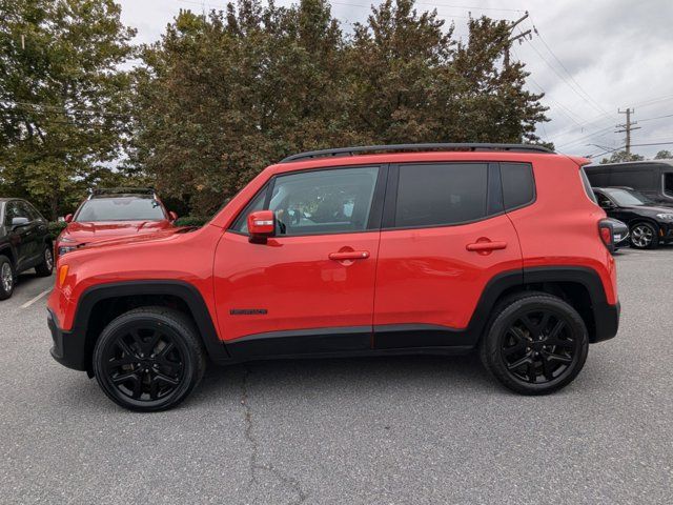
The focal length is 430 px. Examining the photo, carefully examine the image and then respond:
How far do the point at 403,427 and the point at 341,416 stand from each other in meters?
0.42

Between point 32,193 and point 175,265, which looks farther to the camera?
point 32,193

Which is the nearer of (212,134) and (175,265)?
(175,265)

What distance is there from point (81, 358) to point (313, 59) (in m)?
12.1

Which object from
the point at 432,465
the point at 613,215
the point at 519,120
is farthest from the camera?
the point at 519,120

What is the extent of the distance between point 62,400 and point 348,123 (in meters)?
12.6

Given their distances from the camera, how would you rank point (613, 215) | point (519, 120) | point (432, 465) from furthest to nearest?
point (519, 120) > point (613, 215) > point (432, 465)

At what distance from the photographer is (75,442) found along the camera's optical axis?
2643 millimetres

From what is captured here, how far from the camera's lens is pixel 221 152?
11.9m

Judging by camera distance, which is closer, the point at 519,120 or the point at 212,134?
the point at 212,134

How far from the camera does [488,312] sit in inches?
118

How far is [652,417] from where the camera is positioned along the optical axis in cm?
275

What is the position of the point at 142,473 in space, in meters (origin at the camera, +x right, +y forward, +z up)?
(-1.05, 2.31, -1.20)

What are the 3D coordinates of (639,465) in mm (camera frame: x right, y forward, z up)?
(1603, 2264, -1125)

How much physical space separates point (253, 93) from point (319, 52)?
2.65 m

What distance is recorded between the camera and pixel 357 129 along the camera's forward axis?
1560 centimetres

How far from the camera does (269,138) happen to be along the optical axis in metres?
12.1

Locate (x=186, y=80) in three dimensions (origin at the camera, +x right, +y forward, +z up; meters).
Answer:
(-4.34, 12.40, 4.97)

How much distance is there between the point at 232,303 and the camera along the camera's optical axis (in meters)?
2.90

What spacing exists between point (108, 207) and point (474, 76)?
16.4 meters

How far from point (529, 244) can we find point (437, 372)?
4.18ft

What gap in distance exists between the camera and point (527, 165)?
313 centimetres

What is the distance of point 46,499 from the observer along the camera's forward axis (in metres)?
2.13
